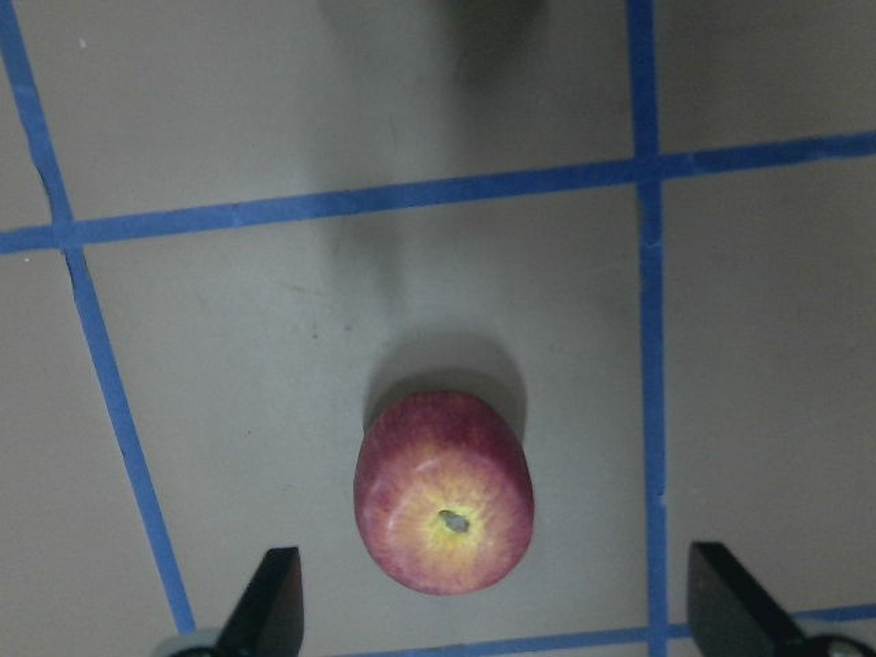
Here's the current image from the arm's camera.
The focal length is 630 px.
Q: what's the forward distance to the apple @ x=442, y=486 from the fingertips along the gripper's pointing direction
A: 6.9 cm.
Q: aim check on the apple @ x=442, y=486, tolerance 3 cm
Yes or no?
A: Yes.
